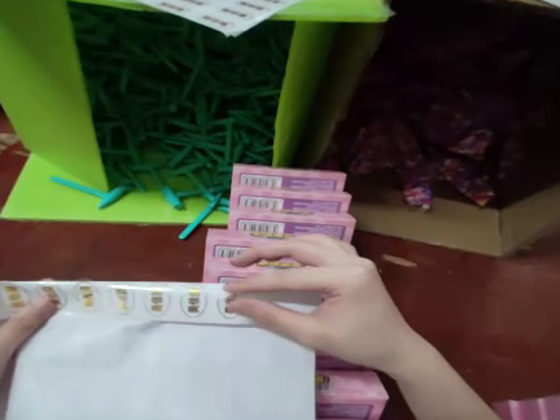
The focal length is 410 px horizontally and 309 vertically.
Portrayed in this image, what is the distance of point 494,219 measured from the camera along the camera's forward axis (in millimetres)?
690

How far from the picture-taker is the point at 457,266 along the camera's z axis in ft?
2.00

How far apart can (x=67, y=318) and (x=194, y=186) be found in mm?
410

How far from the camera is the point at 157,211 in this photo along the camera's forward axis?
601 millimetres

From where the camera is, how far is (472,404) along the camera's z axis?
9.09 inches

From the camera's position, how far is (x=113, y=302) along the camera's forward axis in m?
0.25

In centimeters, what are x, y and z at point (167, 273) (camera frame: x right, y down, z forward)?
(-15.1, 11.2, 53.6)

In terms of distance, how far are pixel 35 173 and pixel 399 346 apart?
0.62m

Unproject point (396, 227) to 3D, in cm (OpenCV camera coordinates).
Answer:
(18.2, 3.9, 64.4)

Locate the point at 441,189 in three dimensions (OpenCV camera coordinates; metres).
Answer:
(0.274, -0.042, 0.715)

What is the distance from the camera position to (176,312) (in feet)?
0.82

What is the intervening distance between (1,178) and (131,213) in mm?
212

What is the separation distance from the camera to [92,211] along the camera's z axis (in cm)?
58.4

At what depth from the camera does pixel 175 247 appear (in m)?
0.57

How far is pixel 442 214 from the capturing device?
0.67 meters

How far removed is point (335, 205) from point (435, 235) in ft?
0.85
